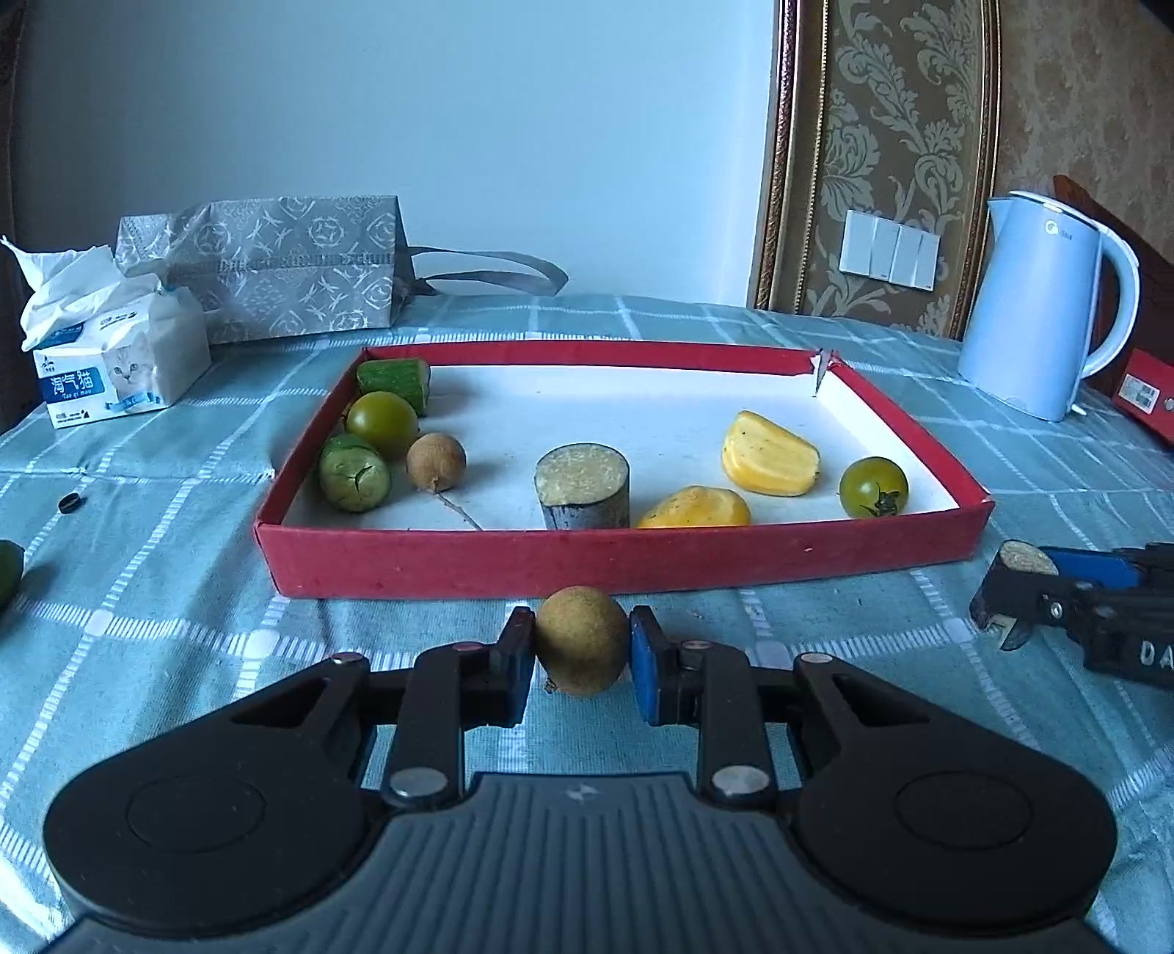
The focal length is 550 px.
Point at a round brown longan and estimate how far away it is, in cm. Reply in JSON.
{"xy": [582, 654], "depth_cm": 12.9}
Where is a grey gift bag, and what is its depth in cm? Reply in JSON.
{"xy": [271, 264], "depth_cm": 39.5}
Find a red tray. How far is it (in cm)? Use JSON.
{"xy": [624, 566], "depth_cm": 18.5}
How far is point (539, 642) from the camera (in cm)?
13.3
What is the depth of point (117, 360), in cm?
27.5
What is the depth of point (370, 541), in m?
0.167
